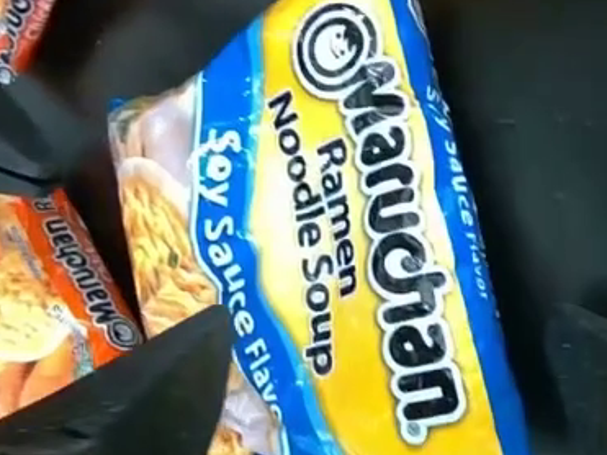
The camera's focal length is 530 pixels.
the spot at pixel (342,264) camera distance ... 126 mm
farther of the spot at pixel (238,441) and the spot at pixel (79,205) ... the spot at pixel (79,205)
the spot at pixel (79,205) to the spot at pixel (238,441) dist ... 154 mm
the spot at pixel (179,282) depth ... 157 mm
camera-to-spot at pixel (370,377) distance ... 118 mm
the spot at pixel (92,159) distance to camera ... 256 mm
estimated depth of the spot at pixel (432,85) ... 127 mm
